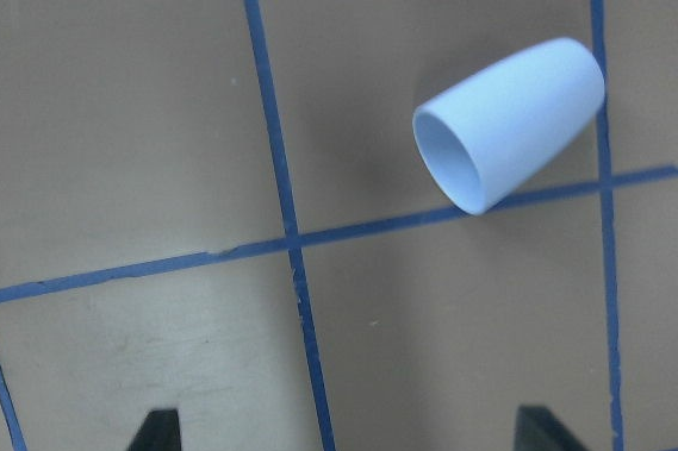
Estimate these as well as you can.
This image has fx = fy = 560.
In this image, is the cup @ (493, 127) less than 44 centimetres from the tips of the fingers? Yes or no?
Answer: Yes
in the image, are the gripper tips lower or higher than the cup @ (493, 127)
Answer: Lower
